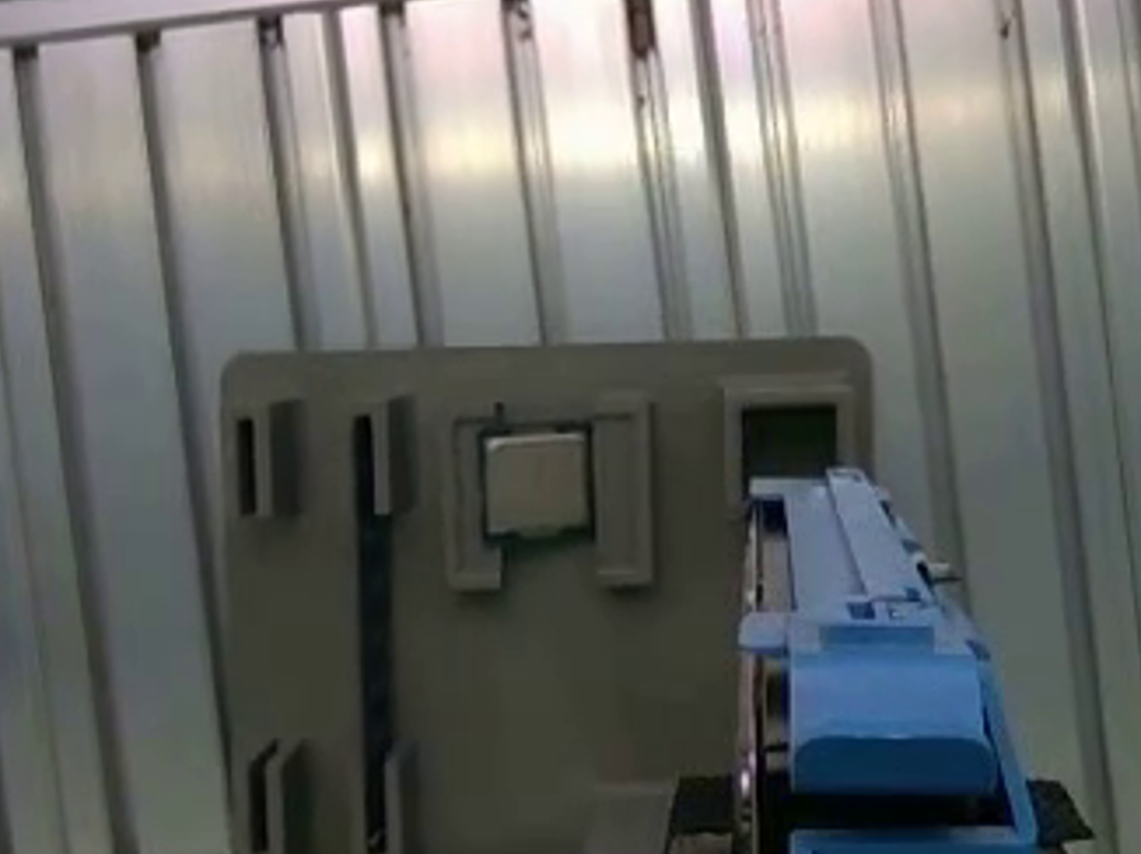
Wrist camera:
(1) Does moving the small silver chip at pixel 533,477 rightward, as the camera sees it, eat into the gap between it and the disk?
Solution: Yes.
(2) If the small silver chip at pixel 533,477 is ranked as less distant from the camera than the disk, is that ranking wrong or correct?
Solution: Wrong.
(3) If the image were flipped top-to-bottom, would the small silver chip at pixel 533,477 lie to the right or left of the disk?
Solution: Left.
(4) A helper must lay a rope straight from the camera to one object. Which requires the shortest rope, the small silver chip at pixel 533,477 or the disk?
Solution: The disk.
